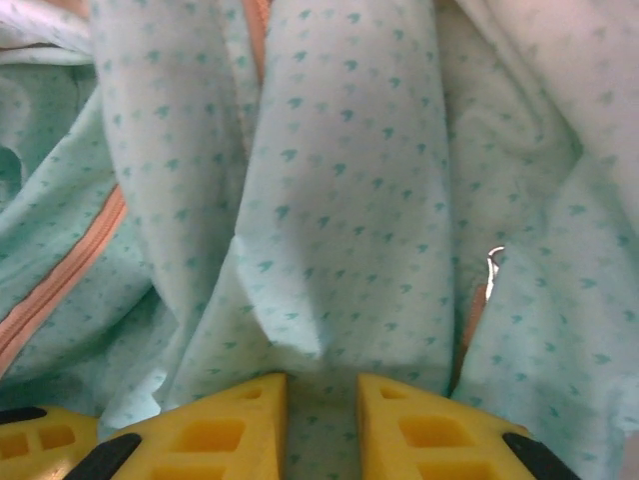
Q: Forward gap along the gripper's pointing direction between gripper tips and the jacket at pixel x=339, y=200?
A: 1.1 cm
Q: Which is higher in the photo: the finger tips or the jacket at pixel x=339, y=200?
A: the jacket at pixel x=339, y=200
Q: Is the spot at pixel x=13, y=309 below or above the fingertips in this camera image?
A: above
